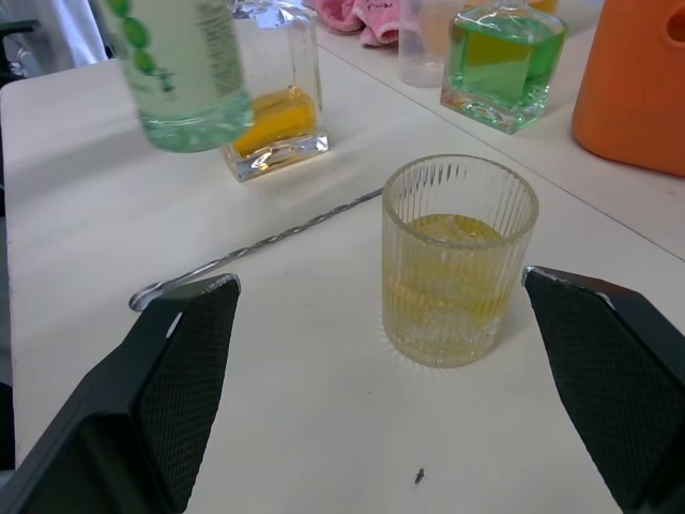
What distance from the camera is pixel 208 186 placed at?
1.167 feet

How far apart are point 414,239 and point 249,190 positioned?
0.687 feet

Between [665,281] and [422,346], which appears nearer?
[422,346]

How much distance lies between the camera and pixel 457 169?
21.3 cm

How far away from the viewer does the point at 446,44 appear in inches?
17.14

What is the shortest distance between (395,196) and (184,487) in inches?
6.16

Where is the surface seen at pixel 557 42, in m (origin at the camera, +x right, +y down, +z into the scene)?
(0.186, -0.184, 0.359)

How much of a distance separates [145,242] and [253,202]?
0.086m

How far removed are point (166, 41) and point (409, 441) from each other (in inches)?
9.18

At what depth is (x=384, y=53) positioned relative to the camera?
0.535 meters

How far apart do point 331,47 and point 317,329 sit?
1.460 feet

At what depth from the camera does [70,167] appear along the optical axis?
0.384 m

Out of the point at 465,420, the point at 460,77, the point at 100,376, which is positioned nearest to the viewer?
the point at 100,376

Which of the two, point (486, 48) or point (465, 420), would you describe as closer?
point (465, 420)

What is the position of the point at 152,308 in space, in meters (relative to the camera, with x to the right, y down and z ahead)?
(-0.034, 0.010, 0.074)

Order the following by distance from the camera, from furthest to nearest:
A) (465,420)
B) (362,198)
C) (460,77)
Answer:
(460,77)
(362,198)
(465,420)

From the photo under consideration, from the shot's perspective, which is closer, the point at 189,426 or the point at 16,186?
the point at 189,426

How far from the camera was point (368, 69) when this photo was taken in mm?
507

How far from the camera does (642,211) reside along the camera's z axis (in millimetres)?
308

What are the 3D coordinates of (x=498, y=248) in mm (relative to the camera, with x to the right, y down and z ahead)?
(61, -2, 165)

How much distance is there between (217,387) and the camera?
3.37 inches

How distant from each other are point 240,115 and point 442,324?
0.576 feet

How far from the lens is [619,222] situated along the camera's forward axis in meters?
0.303
